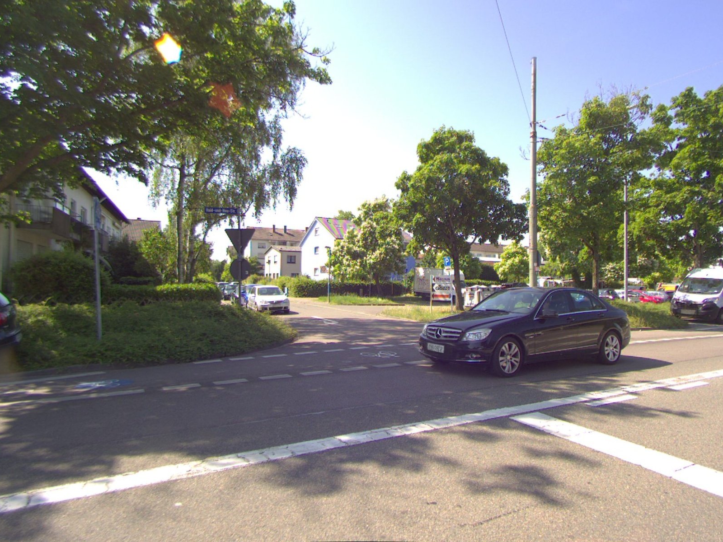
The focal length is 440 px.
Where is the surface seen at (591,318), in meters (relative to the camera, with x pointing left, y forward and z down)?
(-4.19, 8.07, 0.83)

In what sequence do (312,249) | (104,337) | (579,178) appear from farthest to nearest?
(312,249) > (579,178) > (104,337)

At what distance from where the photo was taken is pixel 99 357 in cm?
807

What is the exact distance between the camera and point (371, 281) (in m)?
48.7

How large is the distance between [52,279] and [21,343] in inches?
218

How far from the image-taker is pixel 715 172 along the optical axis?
938 inches

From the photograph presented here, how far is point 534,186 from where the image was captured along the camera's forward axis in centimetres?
1893

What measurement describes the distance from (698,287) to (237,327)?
846 inches

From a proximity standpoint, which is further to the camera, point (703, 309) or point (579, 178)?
point (703, 309)

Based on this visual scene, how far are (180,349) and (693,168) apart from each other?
28.1 m

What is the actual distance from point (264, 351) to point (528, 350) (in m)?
5.55

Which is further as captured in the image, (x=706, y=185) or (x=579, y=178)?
(x=706, y=185)

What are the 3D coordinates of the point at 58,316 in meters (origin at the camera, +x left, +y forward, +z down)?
(6.50, 9.59, 0.95)

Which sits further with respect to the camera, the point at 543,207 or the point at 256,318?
the point at 543,207

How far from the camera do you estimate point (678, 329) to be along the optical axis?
15.4m

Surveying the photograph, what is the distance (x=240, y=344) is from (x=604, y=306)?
7779 mm

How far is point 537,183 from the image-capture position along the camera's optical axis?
62.6ft

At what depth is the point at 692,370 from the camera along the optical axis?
7583 mm

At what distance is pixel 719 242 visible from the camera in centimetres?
2529

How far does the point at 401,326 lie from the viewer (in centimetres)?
1529

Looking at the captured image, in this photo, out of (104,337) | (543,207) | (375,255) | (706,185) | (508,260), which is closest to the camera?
(104,337)

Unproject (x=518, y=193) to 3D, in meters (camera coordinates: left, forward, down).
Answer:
(-7.02, 19.83, -3.36)

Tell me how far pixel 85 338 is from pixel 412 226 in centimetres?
1687
